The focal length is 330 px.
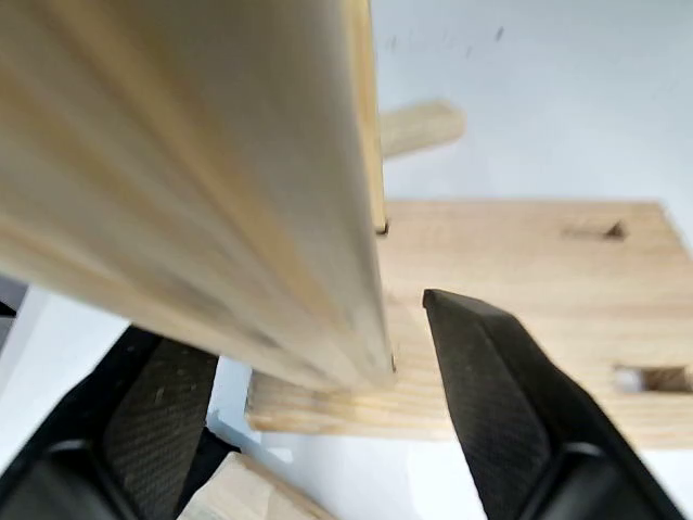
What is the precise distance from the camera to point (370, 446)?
153mm

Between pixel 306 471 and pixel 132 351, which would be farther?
pixel 306 471

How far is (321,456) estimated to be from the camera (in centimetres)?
15.2

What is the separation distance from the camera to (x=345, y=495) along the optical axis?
14.2 cm

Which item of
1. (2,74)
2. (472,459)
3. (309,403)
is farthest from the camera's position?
(309,403)

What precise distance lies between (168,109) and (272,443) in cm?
15.7

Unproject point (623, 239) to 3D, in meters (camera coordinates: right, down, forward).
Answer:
(0.150, -0.011, 0.182)

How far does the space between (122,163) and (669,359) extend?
0.212 meters

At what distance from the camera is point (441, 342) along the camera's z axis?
0.291ft

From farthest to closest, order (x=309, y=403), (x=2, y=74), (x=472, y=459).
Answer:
(x=309, y=403) > (x=472, y=459) > (x=2, y=74)

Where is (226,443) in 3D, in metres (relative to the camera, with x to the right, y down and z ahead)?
(-0.059, 0.090, 0.156)

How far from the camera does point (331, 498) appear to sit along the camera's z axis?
0.464ft

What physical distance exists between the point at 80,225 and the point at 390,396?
12.6cm

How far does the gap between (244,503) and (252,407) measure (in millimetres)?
40

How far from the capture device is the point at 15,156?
46mm

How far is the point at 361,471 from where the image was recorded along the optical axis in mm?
147

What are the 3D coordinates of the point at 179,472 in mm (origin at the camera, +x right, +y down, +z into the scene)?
(-35, 45, 66)

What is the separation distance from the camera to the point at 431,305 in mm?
94

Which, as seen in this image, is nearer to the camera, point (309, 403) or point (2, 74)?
point (2, 74)

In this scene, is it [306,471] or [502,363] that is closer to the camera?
[502,363]

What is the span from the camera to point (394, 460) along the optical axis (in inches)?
5.85

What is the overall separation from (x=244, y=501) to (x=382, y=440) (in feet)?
0.216

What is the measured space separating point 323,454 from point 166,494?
0.105 metres
